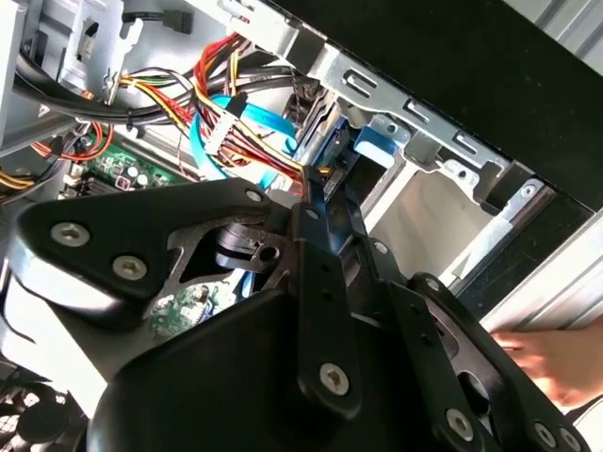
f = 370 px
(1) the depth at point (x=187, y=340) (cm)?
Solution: 6.7 centimeters
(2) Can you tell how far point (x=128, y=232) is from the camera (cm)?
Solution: 7.8 centimeters
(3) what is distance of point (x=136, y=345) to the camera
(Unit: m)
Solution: 0.068 meters
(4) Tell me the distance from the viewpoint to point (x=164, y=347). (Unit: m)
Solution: 0.065 meters
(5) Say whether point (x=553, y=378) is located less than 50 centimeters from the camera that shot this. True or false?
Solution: true
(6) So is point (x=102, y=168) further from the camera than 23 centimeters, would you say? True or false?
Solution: true
